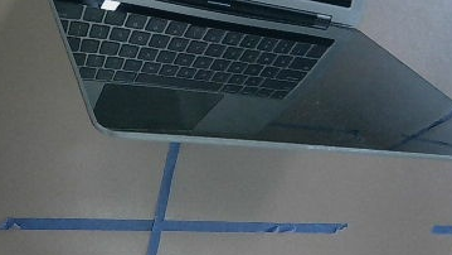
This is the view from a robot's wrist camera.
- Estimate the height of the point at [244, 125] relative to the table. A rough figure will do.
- 20 cm
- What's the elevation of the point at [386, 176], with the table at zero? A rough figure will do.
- 0 cm
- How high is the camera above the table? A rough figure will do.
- 44 cm
